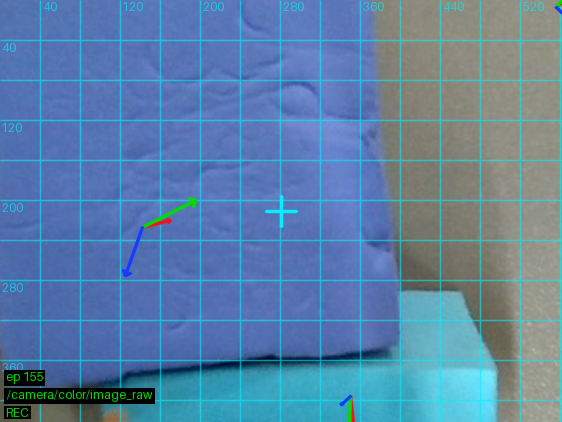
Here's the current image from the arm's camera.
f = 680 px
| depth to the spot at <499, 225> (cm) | 15.3 |
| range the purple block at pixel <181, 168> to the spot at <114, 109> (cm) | 1.2 |
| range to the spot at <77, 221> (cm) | 9.8 |
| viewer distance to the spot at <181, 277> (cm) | 9.9 |
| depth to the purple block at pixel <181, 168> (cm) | 9.7 |
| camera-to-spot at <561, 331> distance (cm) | 15.3 |
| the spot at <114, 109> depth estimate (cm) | 9.7 |
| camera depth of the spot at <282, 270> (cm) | 9.8 |
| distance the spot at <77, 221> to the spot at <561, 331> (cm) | 11.2 |
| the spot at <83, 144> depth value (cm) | 9.7 |
